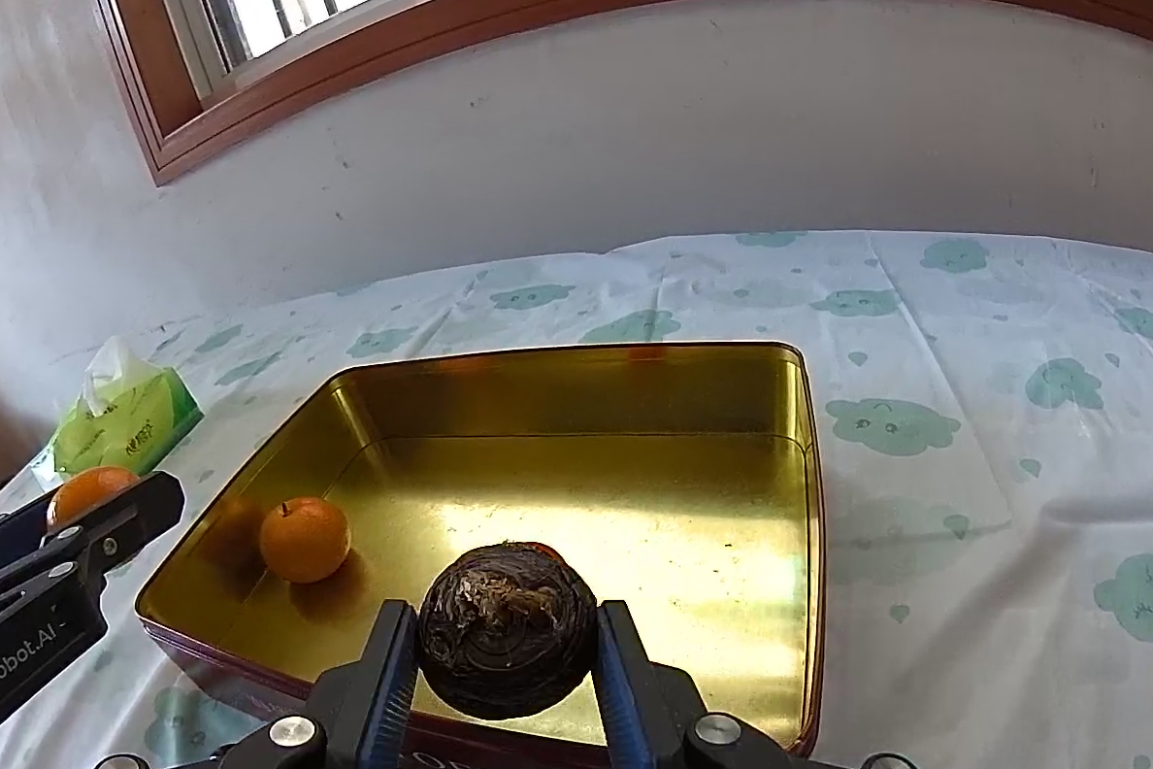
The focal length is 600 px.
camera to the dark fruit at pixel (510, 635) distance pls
10.8 cm
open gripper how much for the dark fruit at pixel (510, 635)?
3.4 cm
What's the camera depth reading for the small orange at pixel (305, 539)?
24.2 cm
